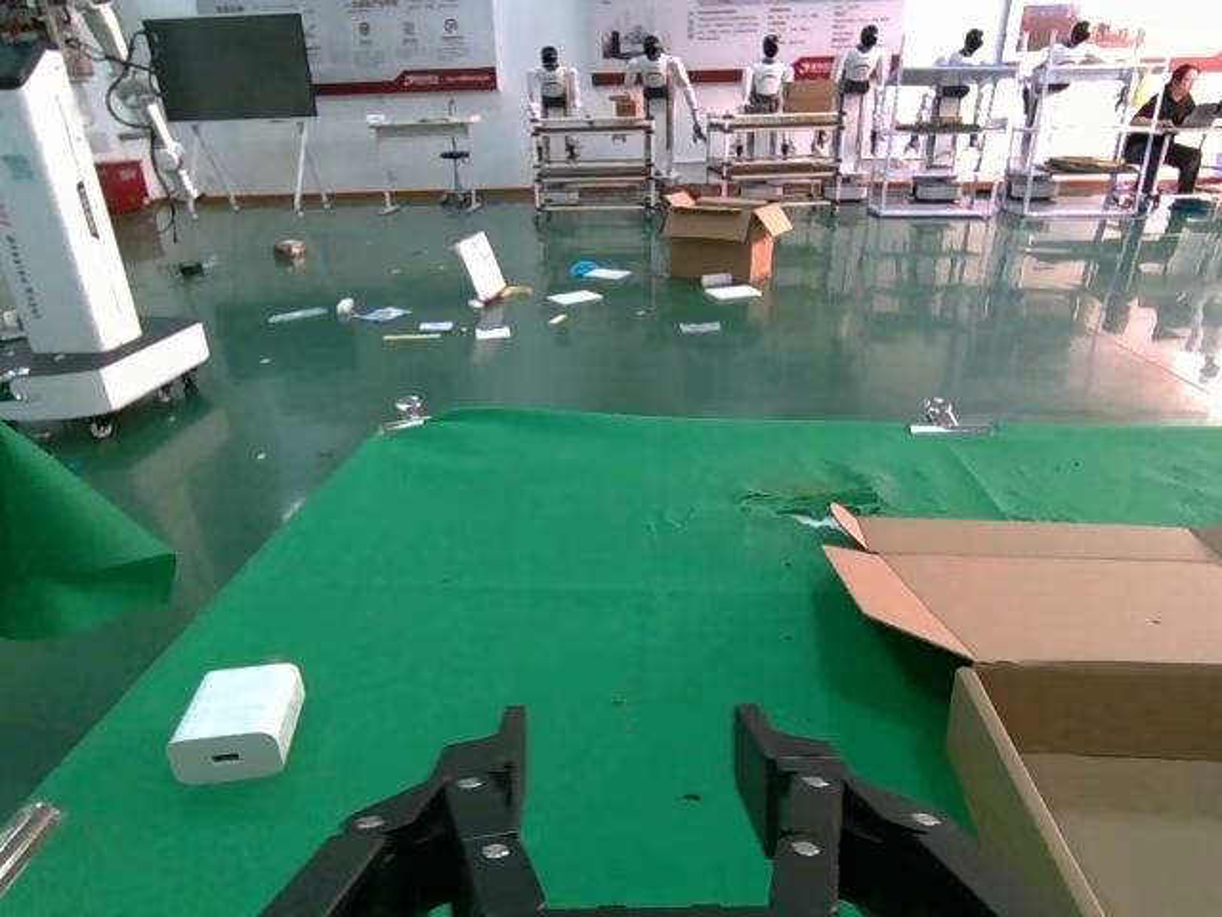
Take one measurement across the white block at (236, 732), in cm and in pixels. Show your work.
Physical size: about 6.4 cm
Endpoints: (229, 670), (242, 780)
Size in the image = sqrt((242 - 229)^2 + (780 - 670)^2) = 111 px
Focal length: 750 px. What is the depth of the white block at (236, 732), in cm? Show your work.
Depth = focal length * physical size / size in the image = 750 * 6.4 / 111 = 43.2 cm
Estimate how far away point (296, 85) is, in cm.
520.6
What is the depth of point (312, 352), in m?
3.124
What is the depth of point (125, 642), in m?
1.578
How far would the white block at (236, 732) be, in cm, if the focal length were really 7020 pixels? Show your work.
Depth = focal length * physical size / size in the image = 7020 * 6.4 / 111 = 404.8 cm
